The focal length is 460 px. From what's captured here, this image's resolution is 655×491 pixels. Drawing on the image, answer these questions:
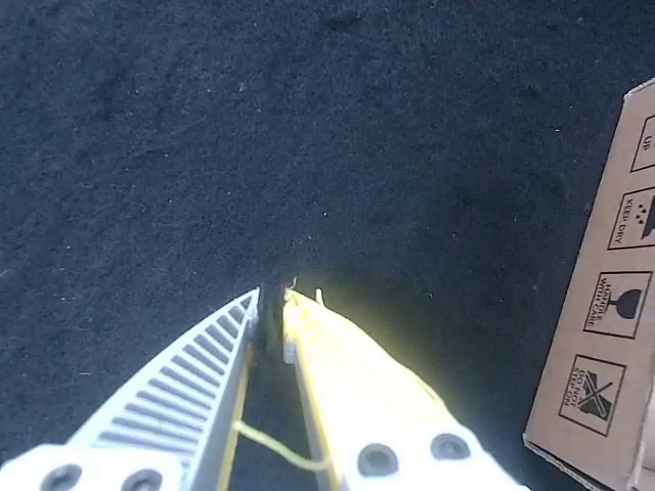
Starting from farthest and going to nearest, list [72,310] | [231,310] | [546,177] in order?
[546,177], [72,310], [231,310]

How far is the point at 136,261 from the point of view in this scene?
157mm

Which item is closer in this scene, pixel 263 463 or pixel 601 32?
pixel 263 463

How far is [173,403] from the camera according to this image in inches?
3.58

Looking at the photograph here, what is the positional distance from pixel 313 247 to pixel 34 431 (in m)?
0.11

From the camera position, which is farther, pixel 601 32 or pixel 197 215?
pixel 601 32

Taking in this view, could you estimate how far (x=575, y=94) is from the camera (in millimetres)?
186

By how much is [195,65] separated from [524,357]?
160 mm

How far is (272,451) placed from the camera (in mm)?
158

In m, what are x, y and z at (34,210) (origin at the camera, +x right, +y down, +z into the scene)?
(-0.093, -0.010, 0.153)

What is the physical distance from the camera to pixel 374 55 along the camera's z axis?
175 millimetres

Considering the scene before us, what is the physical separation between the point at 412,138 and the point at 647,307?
9.3 cm

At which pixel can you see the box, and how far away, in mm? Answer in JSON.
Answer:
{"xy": [603, 327], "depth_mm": 154}

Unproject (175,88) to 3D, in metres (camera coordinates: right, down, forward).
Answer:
(-0.049, -0.053, 0.163)

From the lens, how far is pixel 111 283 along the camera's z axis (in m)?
0.15

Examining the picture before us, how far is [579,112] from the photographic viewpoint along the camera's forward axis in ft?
0.61

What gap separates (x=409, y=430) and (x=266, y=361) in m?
0.08

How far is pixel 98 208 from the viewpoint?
156mm
